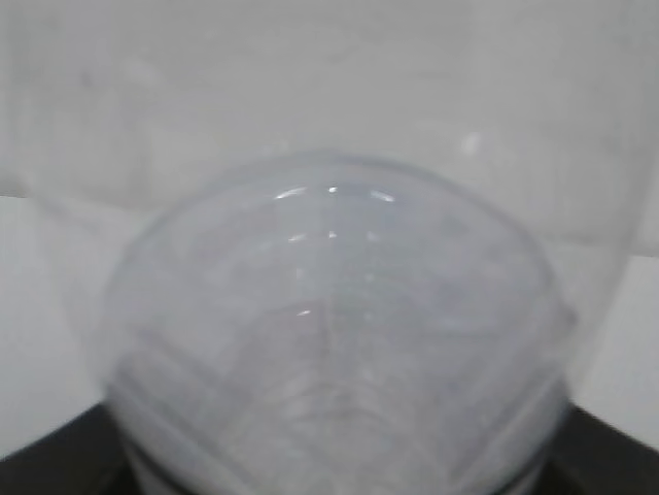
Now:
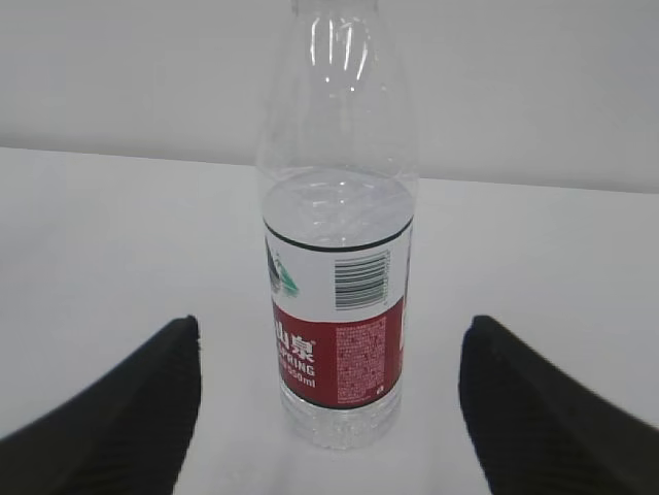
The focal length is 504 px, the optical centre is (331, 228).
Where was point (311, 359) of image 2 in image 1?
out of view
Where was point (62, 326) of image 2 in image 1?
out of view
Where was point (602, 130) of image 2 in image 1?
[597, 175]
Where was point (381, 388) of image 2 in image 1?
out of view
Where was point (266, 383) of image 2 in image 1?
out of view
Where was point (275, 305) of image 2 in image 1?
out of view
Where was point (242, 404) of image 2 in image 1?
out of view
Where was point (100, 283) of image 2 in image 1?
out of view
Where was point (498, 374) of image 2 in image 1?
on the gripper
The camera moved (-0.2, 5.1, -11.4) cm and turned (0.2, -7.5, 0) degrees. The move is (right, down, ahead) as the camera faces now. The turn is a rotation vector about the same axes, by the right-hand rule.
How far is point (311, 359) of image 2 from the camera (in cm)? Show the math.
Same point in image 1: out of view, so can't triangulate
Depth ≈ 21.9 cm
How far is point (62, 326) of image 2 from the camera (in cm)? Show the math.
Same point in image 1: out of view, so can't triangulate
Depth ≈ 33.4 cm
